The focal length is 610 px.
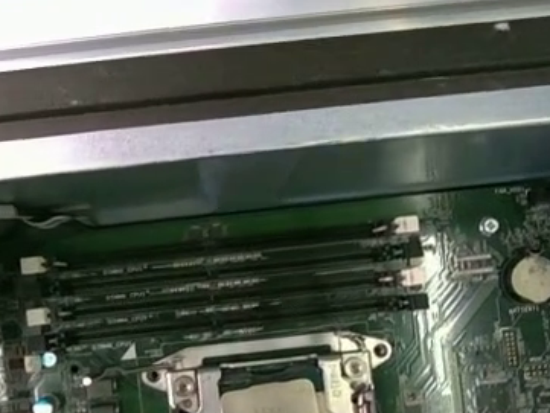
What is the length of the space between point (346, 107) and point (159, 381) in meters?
0.170

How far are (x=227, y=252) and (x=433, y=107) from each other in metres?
0.152

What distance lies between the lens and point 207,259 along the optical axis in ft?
0.810

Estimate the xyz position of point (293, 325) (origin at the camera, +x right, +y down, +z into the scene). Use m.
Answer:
(0.007, 0.049, 0.248)

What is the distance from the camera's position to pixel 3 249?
0.789 ft

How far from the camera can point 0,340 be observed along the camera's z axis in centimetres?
23.5

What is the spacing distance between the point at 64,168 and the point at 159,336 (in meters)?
0.151

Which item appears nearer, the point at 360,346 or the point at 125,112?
the point at 125,112

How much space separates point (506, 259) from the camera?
10.29 inches

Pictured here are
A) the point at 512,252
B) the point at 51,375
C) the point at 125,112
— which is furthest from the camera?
the point at 512,252

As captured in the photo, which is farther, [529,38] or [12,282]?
[12,282]

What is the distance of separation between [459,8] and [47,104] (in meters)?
0.250

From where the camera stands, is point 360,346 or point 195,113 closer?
point 195,113

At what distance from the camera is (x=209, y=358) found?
24.2cm

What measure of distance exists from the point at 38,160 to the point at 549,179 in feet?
0.733

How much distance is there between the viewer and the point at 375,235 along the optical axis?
25.2 centimetres

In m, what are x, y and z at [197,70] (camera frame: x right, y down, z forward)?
(-0.013, -0.023, 0.104)

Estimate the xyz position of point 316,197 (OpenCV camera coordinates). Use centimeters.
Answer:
(1.6, -0.3, 24.1)

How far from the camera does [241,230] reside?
250mm

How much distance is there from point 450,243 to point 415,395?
0.213 ft

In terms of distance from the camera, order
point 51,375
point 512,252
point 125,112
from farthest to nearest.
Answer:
1. point 512,252
2. point 51,375
3. point 125,112

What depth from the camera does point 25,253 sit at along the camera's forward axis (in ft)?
0.790

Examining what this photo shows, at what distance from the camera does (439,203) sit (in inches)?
10.34
